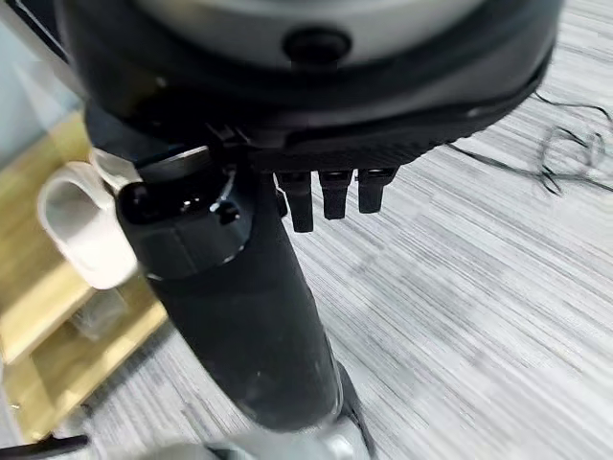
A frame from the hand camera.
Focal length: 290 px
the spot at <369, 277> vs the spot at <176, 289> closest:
The spot at <176, 289>.
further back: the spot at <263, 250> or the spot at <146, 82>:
The spot at <263, 250>.
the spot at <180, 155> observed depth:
0.062 m.
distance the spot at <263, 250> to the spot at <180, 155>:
0.031 m.
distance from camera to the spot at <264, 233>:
0.079 m.
